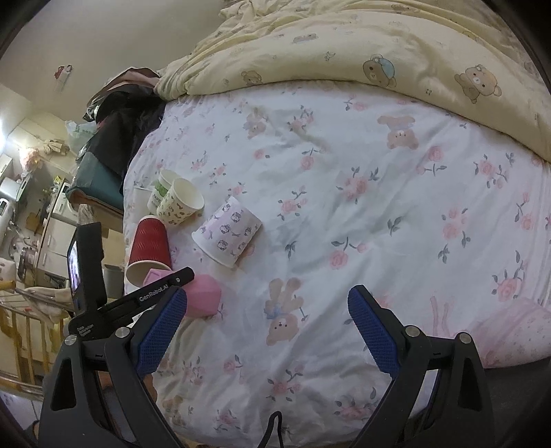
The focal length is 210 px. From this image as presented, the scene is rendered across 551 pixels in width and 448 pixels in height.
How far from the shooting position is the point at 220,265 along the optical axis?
12.09 inches

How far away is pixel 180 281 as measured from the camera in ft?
0.756

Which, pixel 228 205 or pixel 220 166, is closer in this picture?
pixel 228 205

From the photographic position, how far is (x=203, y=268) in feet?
1.060

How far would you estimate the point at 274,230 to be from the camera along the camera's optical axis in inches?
11.01

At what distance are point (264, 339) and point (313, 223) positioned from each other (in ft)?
0.501

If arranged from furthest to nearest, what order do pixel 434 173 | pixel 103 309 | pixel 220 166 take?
pixel 220 166, pixel 434 173, pixel 103 309

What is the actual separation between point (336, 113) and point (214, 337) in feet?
1.232

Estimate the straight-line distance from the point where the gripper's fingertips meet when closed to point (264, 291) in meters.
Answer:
0.133

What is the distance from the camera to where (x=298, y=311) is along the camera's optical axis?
0.223 m

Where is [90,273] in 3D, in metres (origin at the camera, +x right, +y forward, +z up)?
(-0.149, 0.131, -0.037)

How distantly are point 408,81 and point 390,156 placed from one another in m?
0.129

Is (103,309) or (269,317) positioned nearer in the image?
(103,309)

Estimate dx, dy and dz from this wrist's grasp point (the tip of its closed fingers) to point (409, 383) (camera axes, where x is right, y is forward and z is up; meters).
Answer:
(0.044, -0.087, -0.012)

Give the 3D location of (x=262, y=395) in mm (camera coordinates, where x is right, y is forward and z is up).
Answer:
(-5, 189, -191)

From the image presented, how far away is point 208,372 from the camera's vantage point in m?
0.246

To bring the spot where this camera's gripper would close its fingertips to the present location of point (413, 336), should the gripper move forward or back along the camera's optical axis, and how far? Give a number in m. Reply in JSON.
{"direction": "back", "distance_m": 0.067}

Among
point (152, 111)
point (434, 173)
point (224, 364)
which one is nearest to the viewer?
point (434, 173)

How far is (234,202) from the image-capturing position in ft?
0.834

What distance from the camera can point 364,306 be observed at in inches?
3.67

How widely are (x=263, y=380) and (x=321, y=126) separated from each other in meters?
0.350

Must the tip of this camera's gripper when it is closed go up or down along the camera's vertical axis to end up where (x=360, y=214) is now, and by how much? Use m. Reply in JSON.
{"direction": "up", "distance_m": 0.053}

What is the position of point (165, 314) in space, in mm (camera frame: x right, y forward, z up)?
(-49, 88, -41)

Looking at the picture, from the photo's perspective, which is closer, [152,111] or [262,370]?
[262,370]

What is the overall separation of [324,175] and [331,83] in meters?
0.195

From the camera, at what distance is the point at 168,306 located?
9.2 centimetres

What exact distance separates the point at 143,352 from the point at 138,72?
1427 mm
